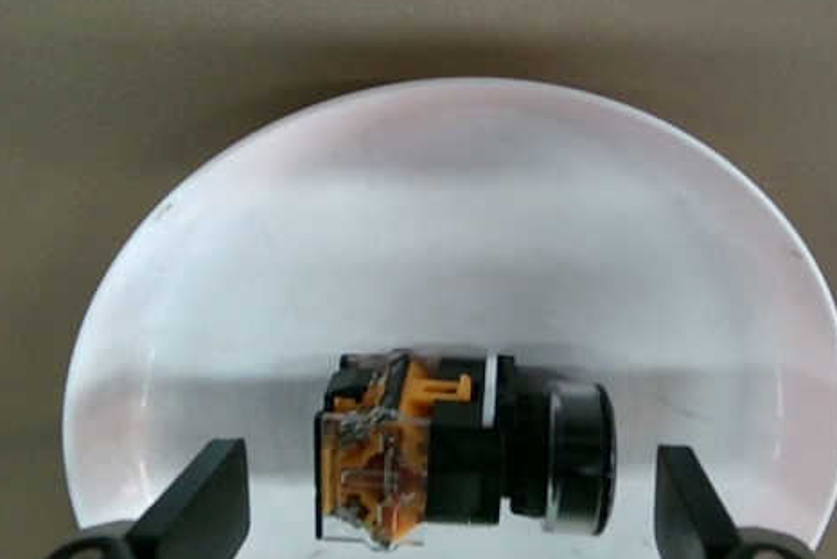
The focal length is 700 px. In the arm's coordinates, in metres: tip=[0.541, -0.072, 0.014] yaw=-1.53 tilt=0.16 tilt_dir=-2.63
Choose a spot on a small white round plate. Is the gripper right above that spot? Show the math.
Small white round plate: at (541, 223)
Where the gripper would land: (457, 461)
Error right in the image ≈ 0.022 m
Error up in the image ≈ 0.053 m
Image right, in the arm's axes = (cos(yaw), sin(yaw)) = (cos(-1.53), sin(-1.53)) = (0.041, -0.999)
Image up, in the arm's axes = (-sin(yaw), cos(yaw)) = (0.999, 0.041)
Move = error right × image right + error up × image up = 0.022 × (0.041, -0.999) + 0.053 × (0.999, 0.041) = (0.054, -0.020) m
New position = tip + move = (0.541, -0.072) + (0.054, -0.020) = (0.595, -0.092) m
Length of the move = √(0.054² + (-0.020)²) = 0.058 m
Lined up (within 0.02 m)? 0.058 ≥ 0.02, so no
